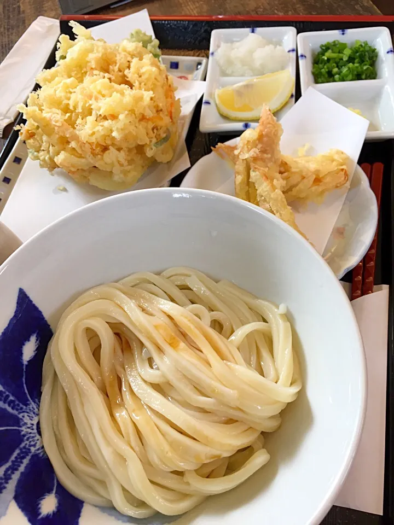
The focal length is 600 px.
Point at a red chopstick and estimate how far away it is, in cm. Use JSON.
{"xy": [360, 266], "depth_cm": 45.4}
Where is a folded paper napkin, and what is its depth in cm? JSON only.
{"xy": [375, 418], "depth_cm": 39.2}
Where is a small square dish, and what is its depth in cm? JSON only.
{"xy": [227, 80], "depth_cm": 56.5}
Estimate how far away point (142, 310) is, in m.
0.365
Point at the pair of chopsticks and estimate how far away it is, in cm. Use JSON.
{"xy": [370, 257], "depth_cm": 45.8}
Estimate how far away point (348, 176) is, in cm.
46.9
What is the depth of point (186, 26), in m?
0.601
